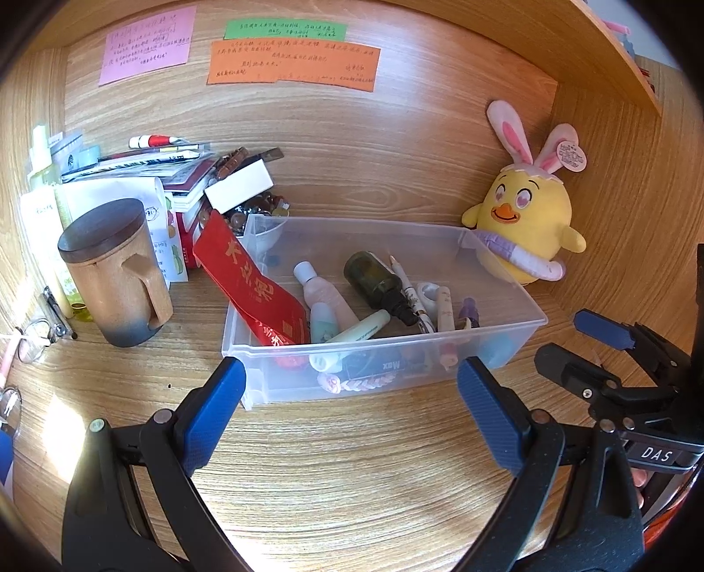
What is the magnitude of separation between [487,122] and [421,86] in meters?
0.122

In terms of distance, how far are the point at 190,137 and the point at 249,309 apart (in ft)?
0.886

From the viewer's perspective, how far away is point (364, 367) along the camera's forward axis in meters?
0.167

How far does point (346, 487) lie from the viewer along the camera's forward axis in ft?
0.470

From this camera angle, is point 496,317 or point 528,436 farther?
point 496,317

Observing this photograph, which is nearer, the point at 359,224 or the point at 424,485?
the point at 424,485

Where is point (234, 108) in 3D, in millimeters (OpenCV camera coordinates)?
(-144, -216, 257)

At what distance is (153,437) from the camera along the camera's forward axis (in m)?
0.049

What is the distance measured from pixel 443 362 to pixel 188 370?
209 millimetres

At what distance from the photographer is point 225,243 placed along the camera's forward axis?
0.160 metres

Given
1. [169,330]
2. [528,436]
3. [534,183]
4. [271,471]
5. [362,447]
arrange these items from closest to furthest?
[528,436], [271,471], [362,447], [169,330], [534,183]

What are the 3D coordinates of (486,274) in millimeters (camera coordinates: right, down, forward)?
(152, -11, 277)

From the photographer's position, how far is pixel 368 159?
0.339 metres

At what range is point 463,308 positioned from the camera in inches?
10.83

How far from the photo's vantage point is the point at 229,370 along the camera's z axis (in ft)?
0.292

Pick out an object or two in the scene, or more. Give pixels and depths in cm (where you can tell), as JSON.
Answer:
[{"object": "lidded brown mug", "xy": [115, 273]}, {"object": "pen", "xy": [407, 286], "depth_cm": 27.1}, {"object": "white box", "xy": [240, 185], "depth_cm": 25.7}, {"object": "dark green bottle", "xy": [374, 277], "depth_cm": 25.3}, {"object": "pink bottle", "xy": [324, 293], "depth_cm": 25.9}, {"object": "clear plastic bin", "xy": [374, 236]}]

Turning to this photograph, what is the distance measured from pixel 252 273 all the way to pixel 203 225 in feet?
0.445

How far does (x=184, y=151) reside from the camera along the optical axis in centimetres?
19.8
